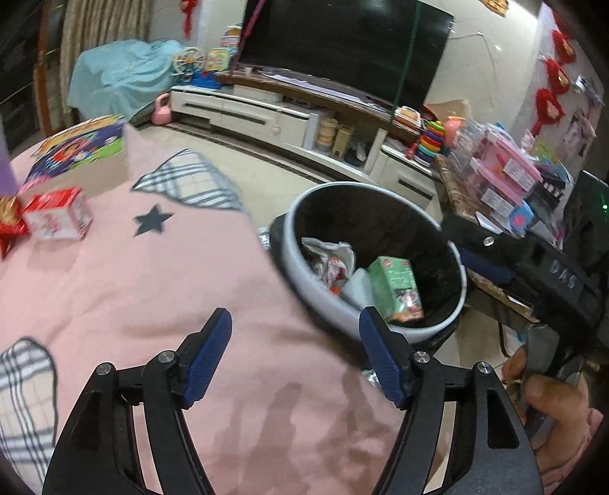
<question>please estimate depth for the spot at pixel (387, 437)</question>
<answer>12.1 cm, roughly.</answer>
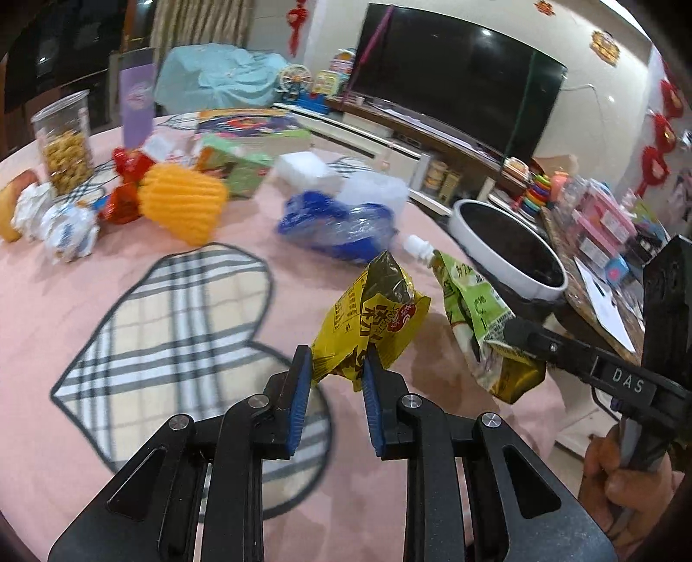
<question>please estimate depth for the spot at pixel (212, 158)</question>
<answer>21.6 cm, roughly.</answer>
